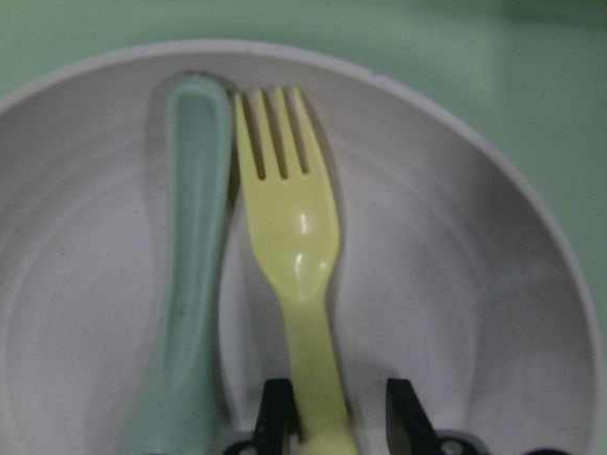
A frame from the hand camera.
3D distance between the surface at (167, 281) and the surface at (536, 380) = 11.4 cm.
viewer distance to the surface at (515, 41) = 13.7 cm.
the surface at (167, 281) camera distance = 14.1 cm.
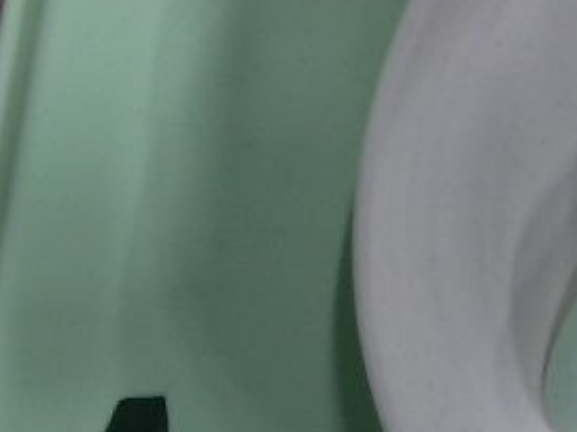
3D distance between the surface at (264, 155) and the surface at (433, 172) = 3.8 cm.
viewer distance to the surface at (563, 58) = 22.5 cm.
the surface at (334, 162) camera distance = 21.2 cm.
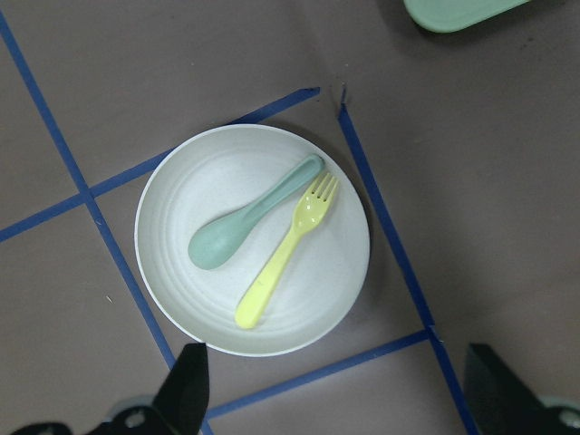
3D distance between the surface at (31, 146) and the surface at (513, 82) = 40.8 cm.
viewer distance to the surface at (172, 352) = 39.2 cm.
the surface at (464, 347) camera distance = 37.5 cm.
